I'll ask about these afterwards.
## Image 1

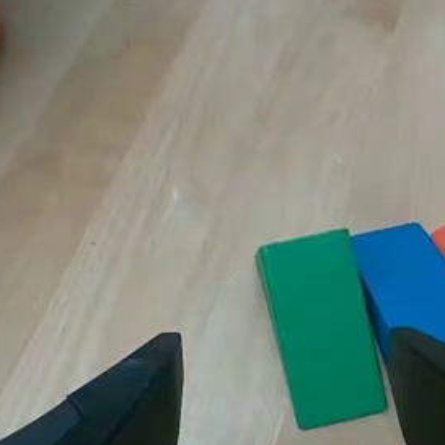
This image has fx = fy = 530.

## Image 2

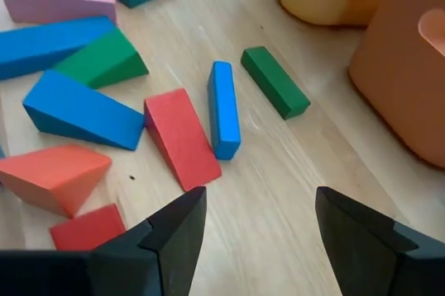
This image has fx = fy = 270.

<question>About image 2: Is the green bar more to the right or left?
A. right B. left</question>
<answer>A.</answer>
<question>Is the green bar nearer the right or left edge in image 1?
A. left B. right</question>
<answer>B.</answer>
